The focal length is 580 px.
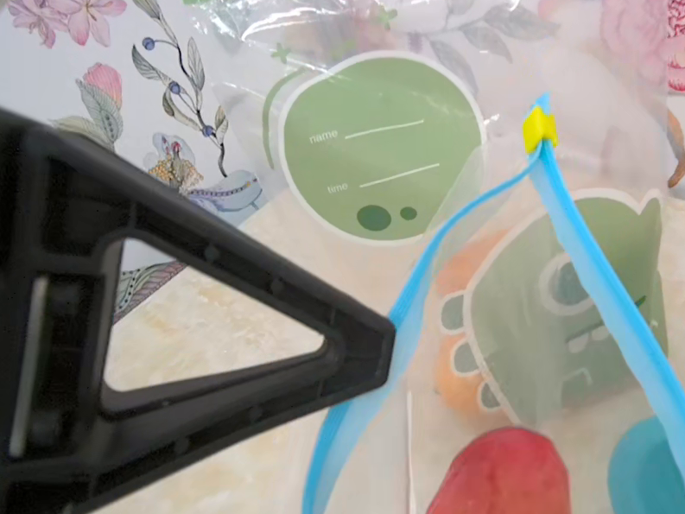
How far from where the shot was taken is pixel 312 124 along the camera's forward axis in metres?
0.31

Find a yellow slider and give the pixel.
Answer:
[541, 130]

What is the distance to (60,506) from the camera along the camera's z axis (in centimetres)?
10.6

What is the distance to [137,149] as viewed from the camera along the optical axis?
0.67 m

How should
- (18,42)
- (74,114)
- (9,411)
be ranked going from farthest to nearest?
(74,114) → (18,42) → (9,411)

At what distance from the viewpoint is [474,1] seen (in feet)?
0.95

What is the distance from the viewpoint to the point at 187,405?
4.93 inches

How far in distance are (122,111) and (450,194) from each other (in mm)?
455

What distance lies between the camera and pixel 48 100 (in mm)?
613

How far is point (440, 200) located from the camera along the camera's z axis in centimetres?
31.2

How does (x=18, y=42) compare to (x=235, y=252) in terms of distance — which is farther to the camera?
(x=18, y=42)

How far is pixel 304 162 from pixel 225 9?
83 mm

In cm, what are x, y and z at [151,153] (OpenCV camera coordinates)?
(-19.4, -10.3, 68.4)

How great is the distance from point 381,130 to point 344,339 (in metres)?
0.20

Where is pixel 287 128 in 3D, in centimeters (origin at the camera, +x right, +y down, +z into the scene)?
(-2.5, -6.2, 31.7)

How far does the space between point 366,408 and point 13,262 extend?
72 mm

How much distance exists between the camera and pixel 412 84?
30.5cm

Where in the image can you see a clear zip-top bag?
[549,331]

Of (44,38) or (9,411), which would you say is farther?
(44,38)
